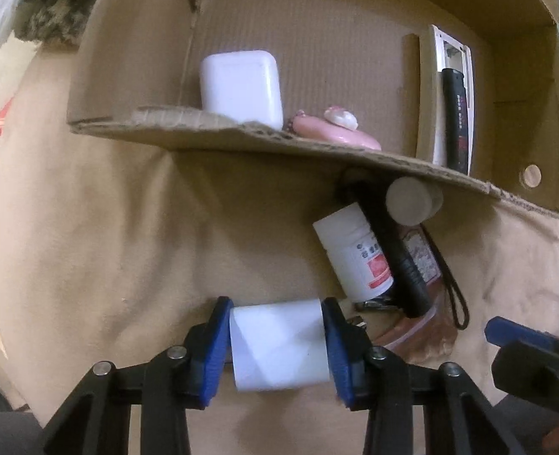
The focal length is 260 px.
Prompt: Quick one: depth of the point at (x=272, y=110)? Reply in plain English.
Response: The point at (x=272, y=110) lies at roughly 0.123 meters from the camera.

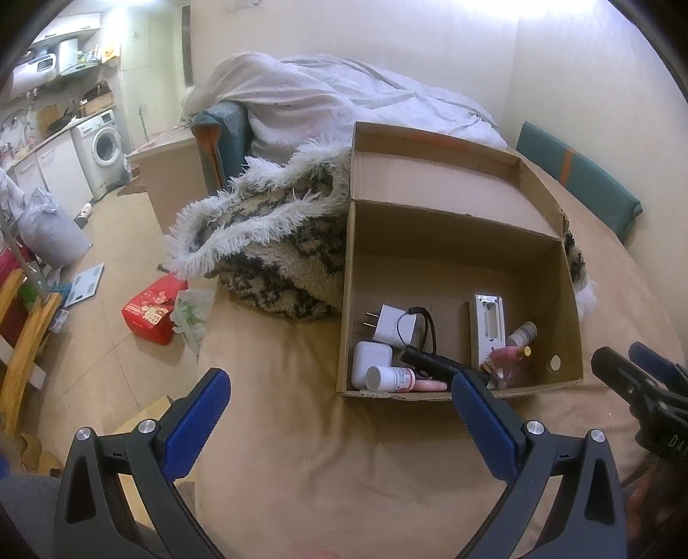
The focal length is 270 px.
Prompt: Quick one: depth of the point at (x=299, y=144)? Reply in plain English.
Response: The point at (x=299, y=144) lies at roughly 0.460 meters from the camera.

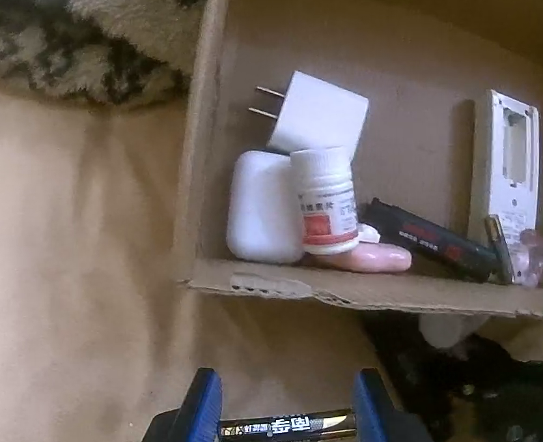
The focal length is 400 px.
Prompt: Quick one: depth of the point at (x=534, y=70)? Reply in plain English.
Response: The point at (x=534, y=70) lies at roughly 0.246 meters from the camera.

